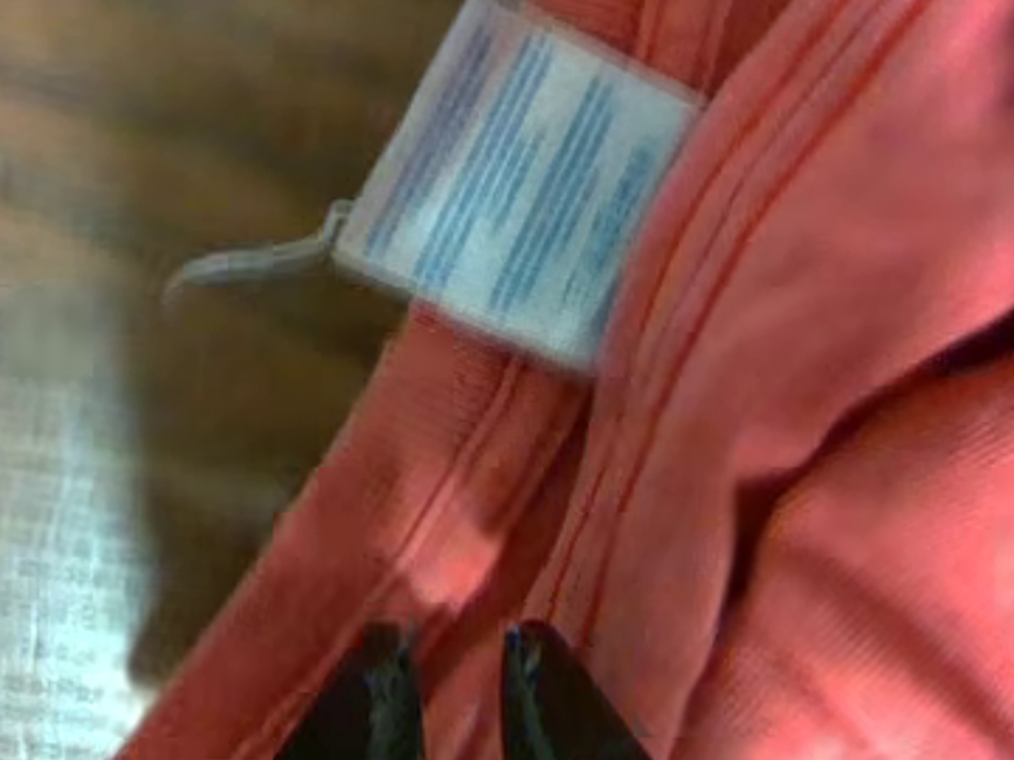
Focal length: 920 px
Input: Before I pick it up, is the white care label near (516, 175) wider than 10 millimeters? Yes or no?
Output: yes
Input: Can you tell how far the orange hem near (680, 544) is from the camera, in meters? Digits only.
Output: 0.102
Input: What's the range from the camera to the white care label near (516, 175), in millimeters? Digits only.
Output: 107
